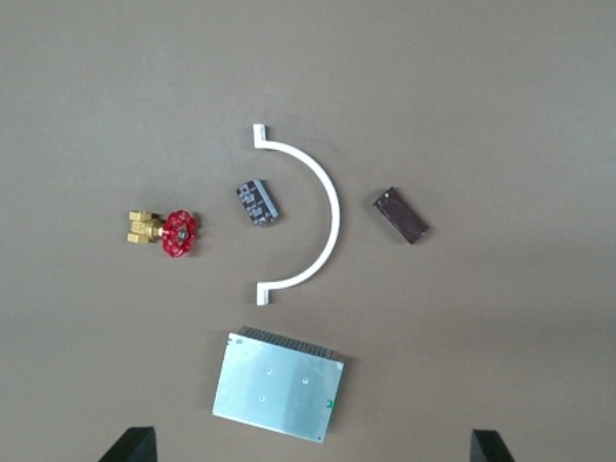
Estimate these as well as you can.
<question>When the red-handled brass valve is spotted before the white arc-shaped bracket during a straight side-to-side glance across the photo, toward which side, left or right, is the glance moving?</question>
<answer>right</answer>
<question>If I poke the red-handled brass valve on its right side, will it slide toward the centre of the photo?</question>
<answer>no</answer>
